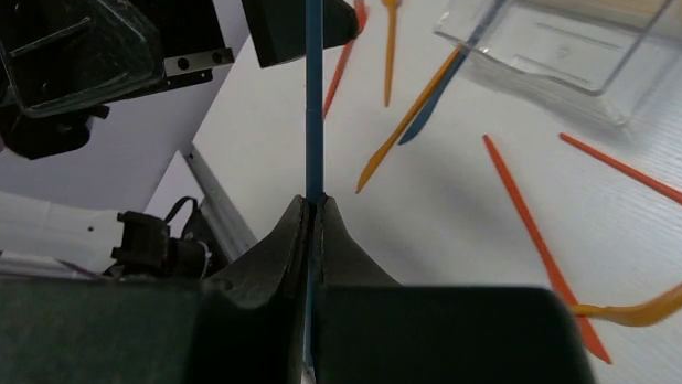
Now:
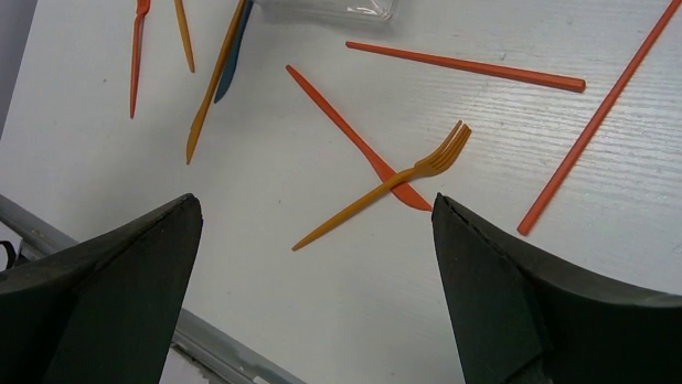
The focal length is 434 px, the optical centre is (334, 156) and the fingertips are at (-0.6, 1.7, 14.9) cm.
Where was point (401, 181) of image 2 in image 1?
[582, 314]
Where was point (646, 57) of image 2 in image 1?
out of view
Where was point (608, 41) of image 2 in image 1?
out of view
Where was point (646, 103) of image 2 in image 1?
out of view
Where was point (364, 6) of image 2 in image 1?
[599, 107]
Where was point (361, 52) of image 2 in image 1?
[576, 150]
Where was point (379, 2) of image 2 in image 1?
[617, 106]
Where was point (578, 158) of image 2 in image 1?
out of view
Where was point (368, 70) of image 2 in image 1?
[578, 173]
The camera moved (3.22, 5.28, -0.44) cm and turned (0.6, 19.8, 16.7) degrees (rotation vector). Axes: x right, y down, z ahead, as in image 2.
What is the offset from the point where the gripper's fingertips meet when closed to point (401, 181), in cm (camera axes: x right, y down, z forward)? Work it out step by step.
Same point in image 1: (582, 314)
Lens distortion: small
Without the rotation = (582, 314) rotated by (-0.6, -19.8, -16.7) degrees = (442, 250)
Disparity in y = 250 - 181 = 69 px
Pixels from centre = 250 - 156 = 94 px
Depth = (focal length · move down - pixels from centre · move ahead) / disparity = (434 · 5.28 - 94 · (-0.44)) / 69 = (2291.52 - (-41.36)) / 69 = 2332.88 / 69 = 33.8 cm
Right of the camera = (x - centre x) · depth / focal length = (401 - 334) · 33.8 / 434 = 5.2 cm
Down from the camera = (y - centre y) · depth / focal length = (181 - 156) · 33.8 / 434 = 1.9 cm
Offset = (right, down, depth) - fingertips = (5.2, 1.9, 33.8) - (-0.6, 1.7, 14.9) = (5.8, 0.2, 18.9) cm
Between the fingers? no
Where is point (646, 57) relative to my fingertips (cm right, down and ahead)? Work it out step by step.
Same point in image 1: out of view, so can't triangulate
Estimated depth ≈ 26.3 cm
Right of the camera ≈ 19.2 cm
Down from the camera ≈ -6.1 cm
Offset = (right, down, depth) - fingertips = (19.2, -6.1, 26.3) - (-0.6, 1.7, 14.9) = (19.8, -7.8, 11.4) cm
Between the fingers? no
